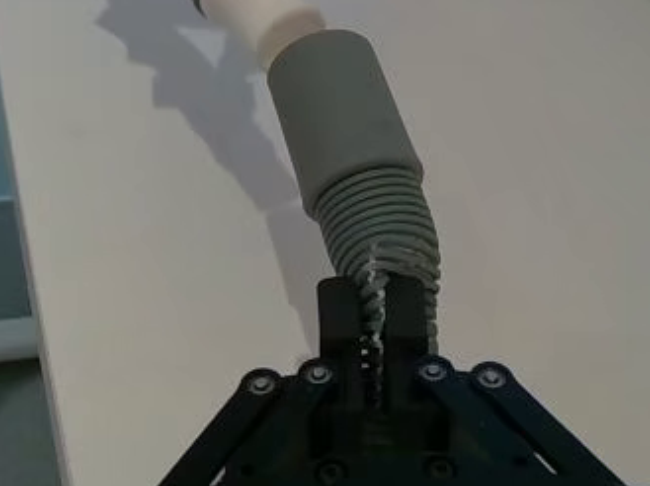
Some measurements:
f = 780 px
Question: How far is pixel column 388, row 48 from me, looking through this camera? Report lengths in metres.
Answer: Close to 0.471 m.

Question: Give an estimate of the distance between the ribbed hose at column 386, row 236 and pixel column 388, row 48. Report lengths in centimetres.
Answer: 32.5 cm or so.

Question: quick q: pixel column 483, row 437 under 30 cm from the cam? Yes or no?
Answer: yes

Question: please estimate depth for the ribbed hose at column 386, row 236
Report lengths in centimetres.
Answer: 16.9 cm from the camera.

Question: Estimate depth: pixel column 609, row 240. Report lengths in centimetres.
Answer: Around 40.8 cm.

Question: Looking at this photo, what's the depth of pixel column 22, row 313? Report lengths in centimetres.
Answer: It's about 142.5 cm away.

